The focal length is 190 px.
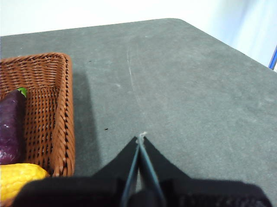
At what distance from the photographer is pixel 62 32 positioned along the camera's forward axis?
0.65 meters

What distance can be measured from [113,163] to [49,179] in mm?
37

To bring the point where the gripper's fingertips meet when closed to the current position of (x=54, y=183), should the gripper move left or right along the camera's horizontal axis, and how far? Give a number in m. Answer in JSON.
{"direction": "left", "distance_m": 0.026}

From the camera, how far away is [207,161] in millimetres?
251

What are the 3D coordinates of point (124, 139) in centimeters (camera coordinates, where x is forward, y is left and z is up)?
(27.9, 2.5, -5.3)

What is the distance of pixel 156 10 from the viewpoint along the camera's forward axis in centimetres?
74.5

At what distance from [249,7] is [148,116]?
0.86 meters

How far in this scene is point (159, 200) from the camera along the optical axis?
73mm

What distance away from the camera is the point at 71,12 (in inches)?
25.67

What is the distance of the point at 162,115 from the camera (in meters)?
0.32

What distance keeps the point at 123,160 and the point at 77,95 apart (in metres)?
0.29

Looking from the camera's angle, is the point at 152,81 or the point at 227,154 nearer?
the point at 227,154

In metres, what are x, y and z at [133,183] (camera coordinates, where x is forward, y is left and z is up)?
(0.098, 0.004, -0.040)

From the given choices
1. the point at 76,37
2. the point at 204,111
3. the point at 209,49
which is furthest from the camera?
the point at 76,37

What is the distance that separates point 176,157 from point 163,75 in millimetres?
215

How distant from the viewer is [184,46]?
548mm

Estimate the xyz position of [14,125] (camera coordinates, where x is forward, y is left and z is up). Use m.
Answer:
(0.230, 0.149, -0.027)

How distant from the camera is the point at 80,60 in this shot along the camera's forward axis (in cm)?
48.0

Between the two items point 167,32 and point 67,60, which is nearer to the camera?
point 67,60

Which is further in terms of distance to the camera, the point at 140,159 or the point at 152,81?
the point at 152,81

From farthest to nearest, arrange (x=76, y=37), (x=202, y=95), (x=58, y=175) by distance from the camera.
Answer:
(x=76, y=37) > (x=202, y=95) > (x=58, y=175)

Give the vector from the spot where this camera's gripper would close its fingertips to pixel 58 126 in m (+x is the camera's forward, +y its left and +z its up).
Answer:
(0.088, 0.091, 0.004)

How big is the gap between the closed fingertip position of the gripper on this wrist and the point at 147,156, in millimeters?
24

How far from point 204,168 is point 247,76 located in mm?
267

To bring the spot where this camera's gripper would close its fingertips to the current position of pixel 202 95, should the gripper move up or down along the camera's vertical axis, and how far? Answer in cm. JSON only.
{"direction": "up", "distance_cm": 4.3}

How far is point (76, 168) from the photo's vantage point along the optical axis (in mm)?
242

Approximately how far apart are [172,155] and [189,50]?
0.35 metres
